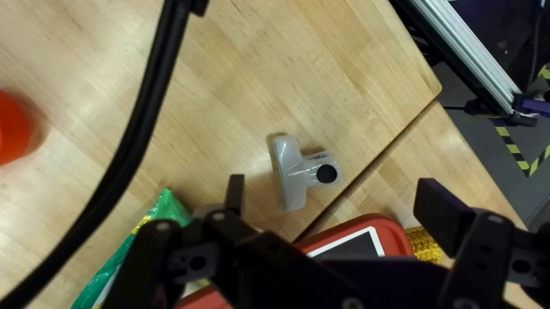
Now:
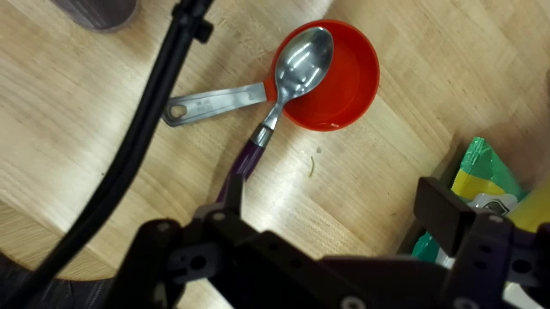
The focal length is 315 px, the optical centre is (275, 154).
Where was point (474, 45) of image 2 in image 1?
[184, 107]
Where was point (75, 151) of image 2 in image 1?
out of view
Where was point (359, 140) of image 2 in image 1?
[52, 182]
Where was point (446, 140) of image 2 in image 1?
[151, 186]
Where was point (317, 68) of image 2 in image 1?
out of view
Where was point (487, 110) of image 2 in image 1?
[200, 165]
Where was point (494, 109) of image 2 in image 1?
[208, 164]
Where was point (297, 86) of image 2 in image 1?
out of view
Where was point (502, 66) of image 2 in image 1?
[217, 128]
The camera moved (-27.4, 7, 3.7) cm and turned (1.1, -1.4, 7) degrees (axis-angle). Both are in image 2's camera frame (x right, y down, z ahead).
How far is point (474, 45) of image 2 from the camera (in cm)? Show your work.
Match in image 1: (184, 107)
Lens distortion: small
Without the rotation = (184, 107) rotated by (-1.1, 1.4, -7) degrees = (188, 124)
Disparity in x = 188 − 474 = -286 px
Pixels from centre = 188 − 275 = -87 px
Depth = (focal length × move right − pixels from centre × move ahead) / disparity = (315 × (-27.4) − (-87) × 3.7) / (-286) = (-8631 − (-321.9)) / (-286) = -8309.1 / (-286) = 29.1 cm
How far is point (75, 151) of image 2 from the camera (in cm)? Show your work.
Match in image 1: out of view, so can't triangulate
Depth ≈ 21.5 cm
